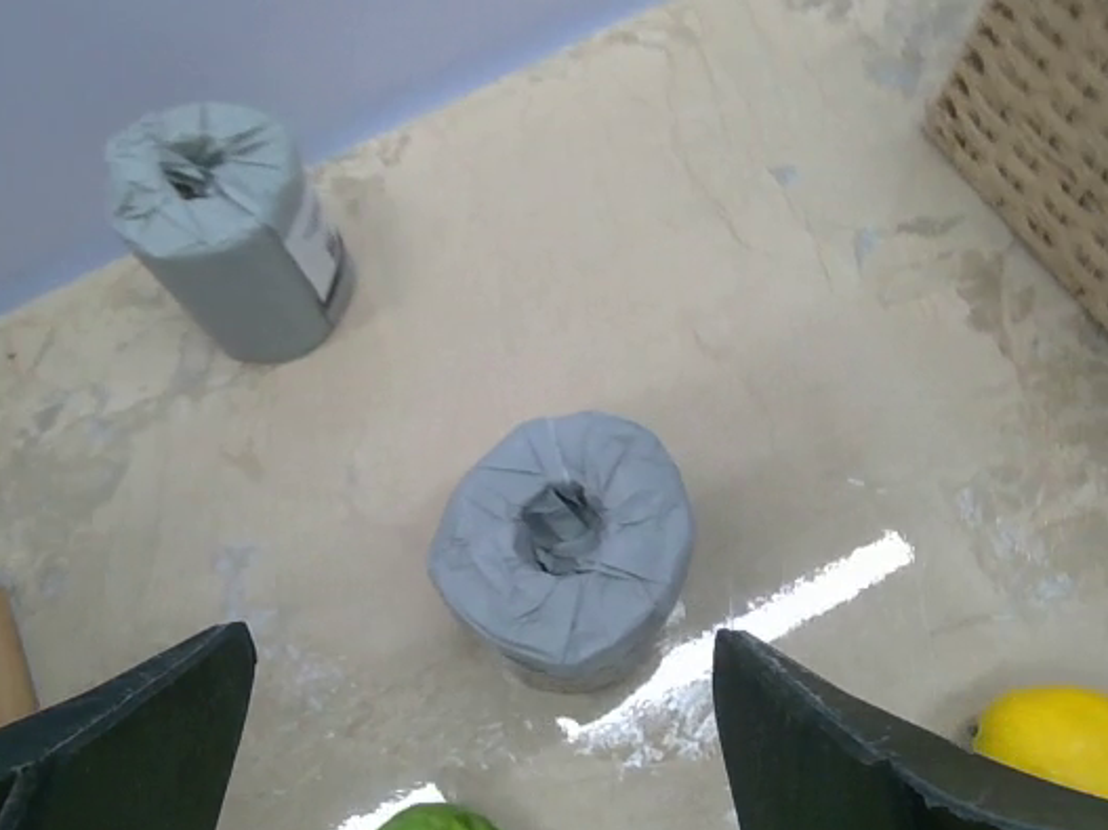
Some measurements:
Query: Suppose I flip the picture like a mirror. Where does the grey roll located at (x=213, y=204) land relative to the yellow fruit located at (x=1073, y=736): left or right?
A) right B) left
Result: A)
Query: Spin the picture half a turn in its own plane. Which side of the yellow fruit located at (x=1073, y=736) is the grey roll on then, right or left?
A) right B) left
Result: A)
Query: If a banner gradually covered the image from the top down, which of the grey roll or the yellow fruit located at (x=1073, y=736) would be hidden first?
A) the yellow fruit B) the grey roll
Result: B)
Query: If you pan a magnifier downward starting at the photo's top edge, which of the yellow fruit located at (x=1073, y=736) or the grey roll does it pass over first?
A) the grey roll B) the yellow fruit
Result: A)
